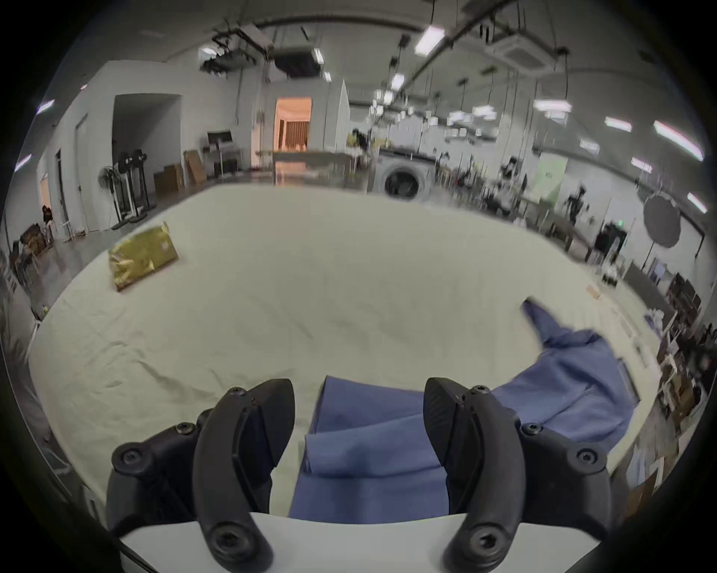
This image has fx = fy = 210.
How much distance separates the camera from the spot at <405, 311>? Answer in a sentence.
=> It's 31.4 cm away.
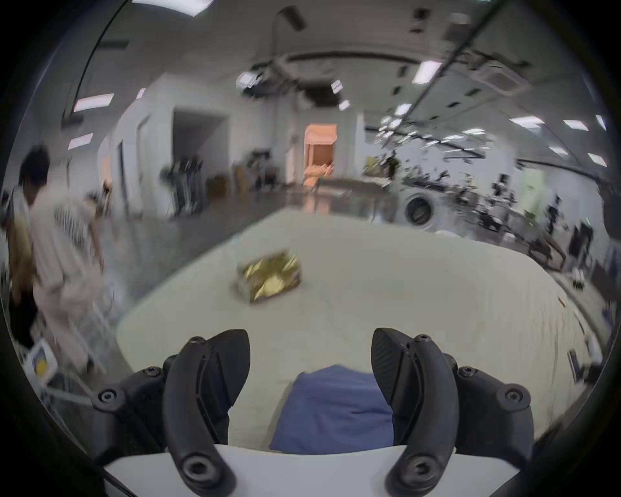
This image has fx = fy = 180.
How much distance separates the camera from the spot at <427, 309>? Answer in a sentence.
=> It's 42.6 cm away.
